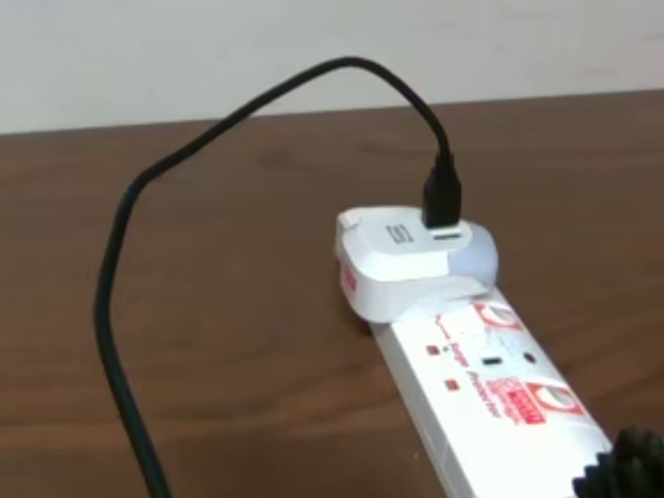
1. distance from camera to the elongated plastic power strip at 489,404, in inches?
12.3
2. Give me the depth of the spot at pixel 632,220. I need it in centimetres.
50.0
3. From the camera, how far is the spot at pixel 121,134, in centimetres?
58.1
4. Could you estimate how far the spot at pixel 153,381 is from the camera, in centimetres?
34.5
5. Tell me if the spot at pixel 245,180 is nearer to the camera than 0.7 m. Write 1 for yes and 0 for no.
1
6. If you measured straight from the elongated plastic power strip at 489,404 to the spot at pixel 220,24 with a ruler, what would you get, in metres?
0.385
